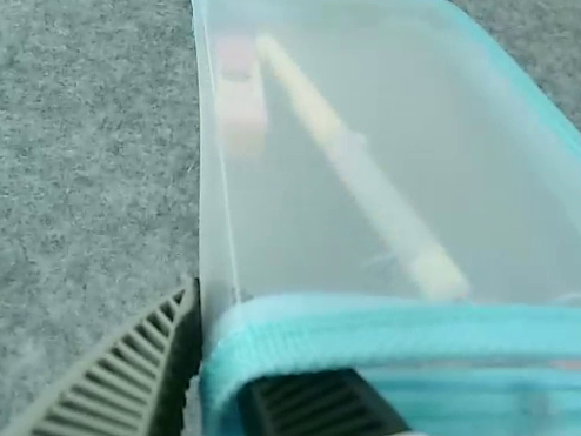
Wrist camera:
What distance is the spot at column 12, row 114 from the camera at in mm? Reply in plain English.
Answer:
208 mm.
I'm wondering how far the spot at column 80, row 152 is from the spot at column 443, row 106. I need it in mm. Reply in plain English.
Answer:
Somewhere around 153 mm.
Please report the distance between the lens and the spot at column 443, row 106. I need it in mm. Reply in plain English.
Answer:
It's roughly 236 mm from the lens.
Quick one: depth of the spot at column 58, row 185 in mm? Reply in plain English.
Answer:
201 mm or so.
The spot at column 138, row 11 vs the spot at column 109, row 371: how much deeper into the scene is the first in mm? Reply in plain English.
Answer:
Roughly 139 mm.
Along the viewing direction, how far away is the spot at column 392, row 48 in mm? Reply in plain English.
Answer:
Roughly 246 mm.
Estimate the camera's range to the spot at column 80, row 152. I need it in mm. Reply in plain English.
Answer:
206 mm from the camera.
